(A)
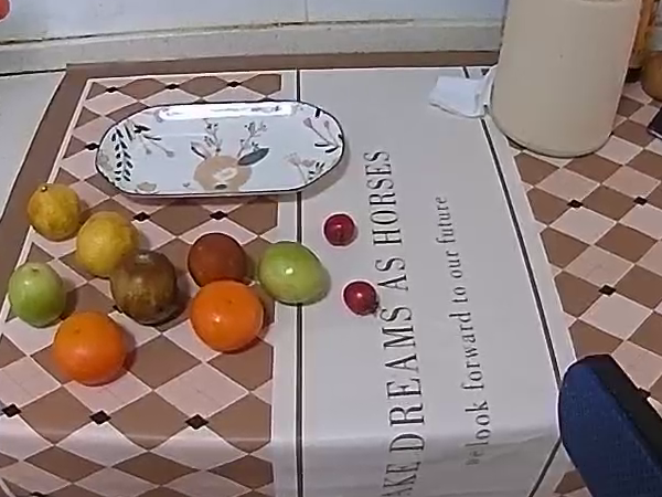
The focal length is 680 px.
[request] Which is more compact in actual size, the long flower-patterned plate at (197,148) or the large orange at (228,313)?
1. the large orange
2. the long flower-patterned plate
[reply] 1
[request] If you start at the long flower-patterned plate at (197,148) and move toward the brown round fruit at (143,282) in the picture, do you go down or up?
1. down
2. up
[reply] 1
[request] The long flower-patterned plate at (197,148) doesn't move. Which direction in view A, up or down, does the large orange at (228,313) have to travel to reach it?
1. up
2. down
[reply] 1
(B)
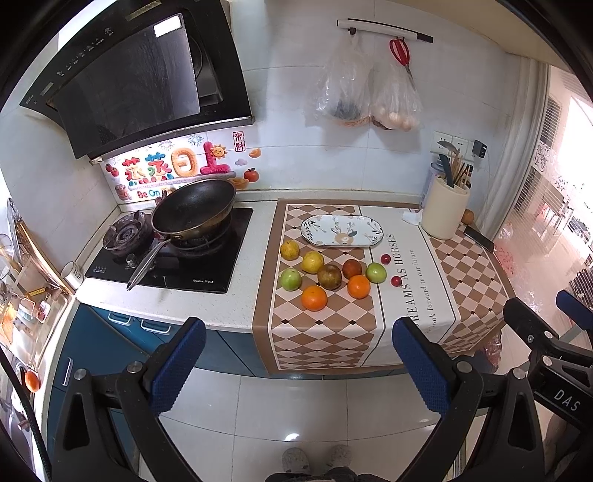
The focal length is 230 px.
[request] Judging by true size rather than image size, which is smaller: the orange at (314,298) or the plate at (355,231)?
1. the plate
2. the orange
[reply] 2
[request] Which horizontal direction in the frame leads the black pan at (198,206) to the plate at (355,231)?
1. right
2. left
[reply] 1
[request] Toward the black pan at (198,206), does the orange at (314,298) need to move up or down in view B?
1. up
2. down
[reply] 1
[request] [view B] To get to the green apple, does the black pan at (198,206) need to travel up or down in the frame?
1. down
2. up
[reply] 1
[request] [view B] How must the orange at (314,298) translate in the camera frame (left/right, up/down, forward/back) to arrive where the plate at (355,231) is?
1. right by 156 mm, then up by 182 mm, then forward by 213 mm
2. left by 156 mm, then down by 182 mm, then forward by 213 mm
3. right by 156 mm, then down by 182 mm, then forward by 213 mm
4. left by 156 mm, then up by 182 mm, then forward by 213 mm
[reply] 1
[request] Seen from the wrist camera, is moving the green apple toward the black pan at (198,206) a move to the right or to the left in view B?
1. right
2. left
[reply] 2
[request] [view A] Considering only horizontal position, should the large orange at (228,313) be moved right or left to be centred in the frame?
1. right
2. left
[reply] 1
